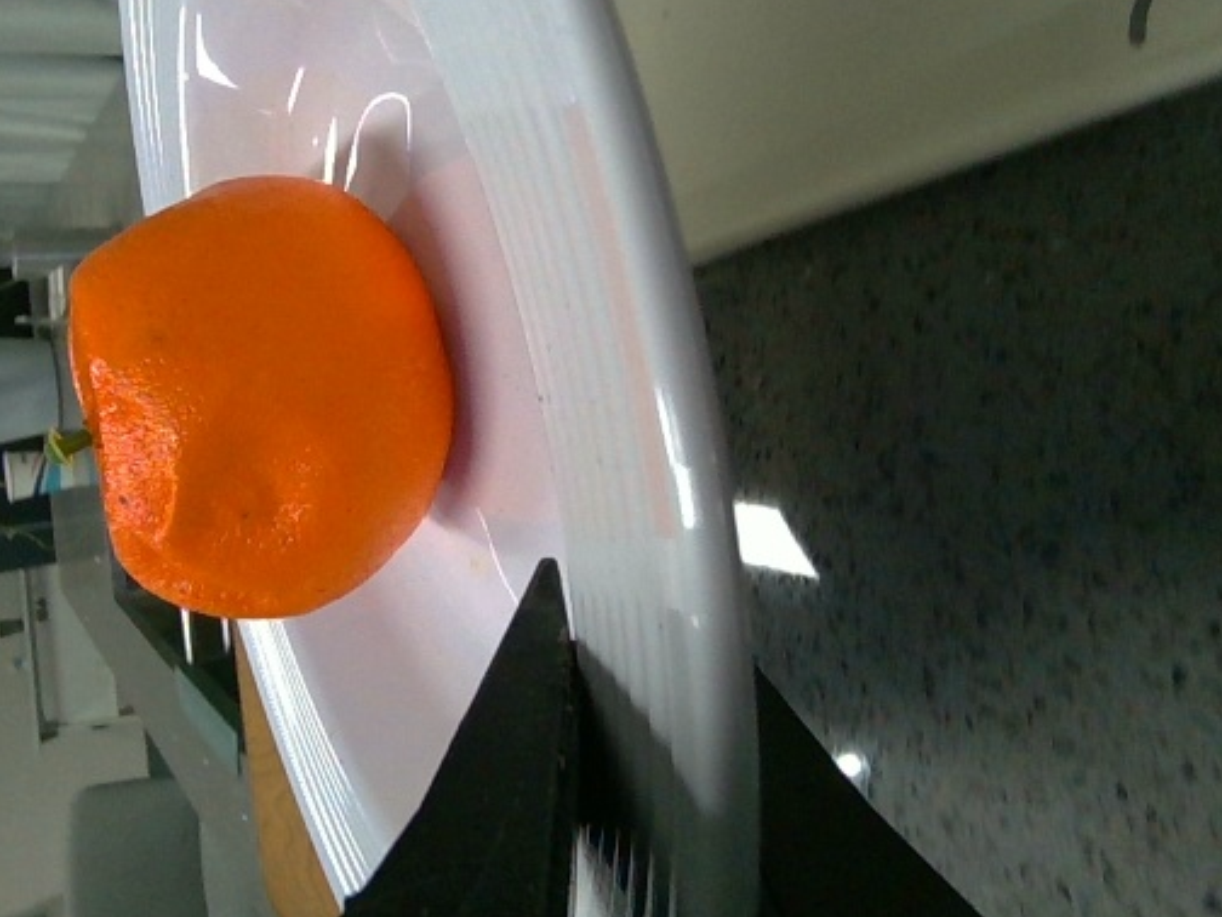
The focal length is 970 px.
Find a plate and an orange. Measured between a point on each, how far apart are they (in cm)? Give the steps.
Plate: pixel (367, 10), depth ≈ 14.8 cm
Orange: pixel (260, 355), depth ≈ 14.1 cm
Offset across the image ≈ 5.5 cm
Depth offset = 14.8 - 14.1 = 0.7 cm
Distance = sqrt(offset across the image^2 + depth offset^2) = sqrt(5.5^2 + 0.7^2) = 5.5 cm
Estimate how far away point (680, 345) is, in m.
0.062
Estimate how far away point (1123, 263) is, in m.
0.141
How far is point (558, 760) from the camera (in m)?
0.071
